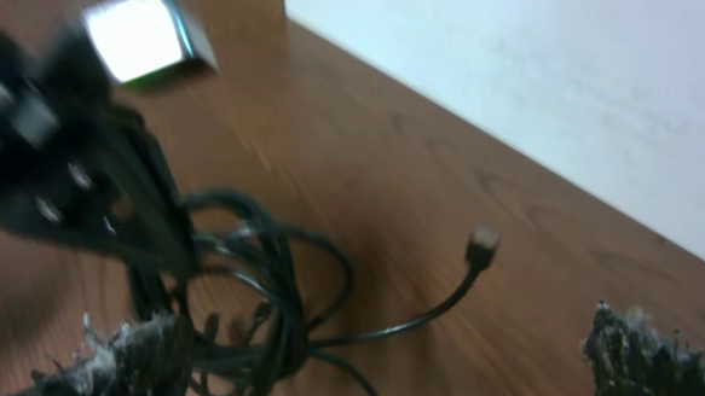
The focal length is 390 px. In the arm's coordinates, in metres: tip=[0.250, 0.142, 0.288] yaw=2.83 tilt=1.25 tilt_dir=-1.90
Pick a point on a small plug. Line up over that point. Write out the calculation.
Small plug: pixel (485, 239)
Going straight down, the gripper lands: below the picture
Gap right in the picture ≈ 0.151 m
Gap up in the picture ≈ 0.312 m
Picture right, in the arm's axes = (cos(yaw), sin(yaw)) = (cos(2.83), sin(2.83)) = (-0.952, 0.307)
Picture up, in the arm's axes = (-sin(yaw), cos(yaw)) = (-0.307, -0.952)
Move = gap right · picture right + gap up · picture up = 0.151 · (-0.952, 0.307) + 0.312 · (-0.307, -0.952) = (-0.240, -0.251) m
Goal = tip + move = (0.250, 0.142) + (-0.240, -0.251) = (0.010, -0.109) m
Length of the move = √((-0.240)² + (-0.251)²) = 0.347 m
Lined up before the move (within 0.02 m)? 0.347 ≥ 0.02, so no
